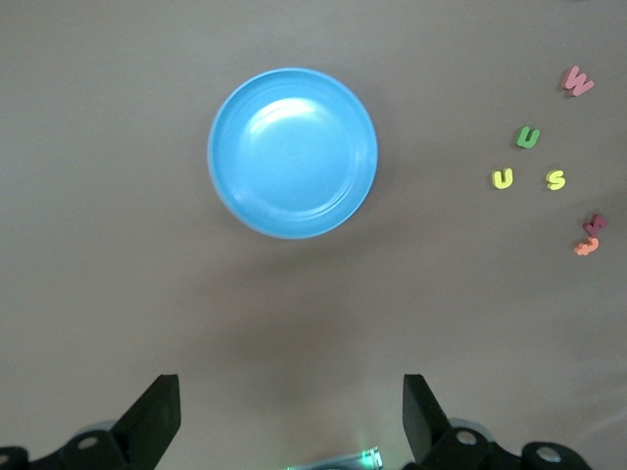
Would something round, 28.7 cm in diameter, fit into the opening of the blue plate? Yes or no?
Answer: no
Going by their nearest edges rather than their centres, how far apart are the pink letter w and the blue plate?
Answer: 23.5 cm
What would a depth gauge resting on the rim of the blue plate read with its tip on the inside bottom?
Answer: 2.0 cm
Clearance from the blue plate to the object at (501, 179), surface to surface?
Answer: 15.8 cm
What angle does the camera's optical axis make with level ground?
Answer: 72°
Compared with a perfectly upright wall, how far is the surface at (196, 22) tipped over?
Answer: 90°
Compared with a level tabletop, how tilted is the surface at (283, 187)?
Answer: 1°
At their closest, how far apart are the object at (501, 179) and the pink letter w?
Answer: 10.9 cm
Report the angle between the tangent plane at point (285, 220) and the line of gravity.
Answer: 66°
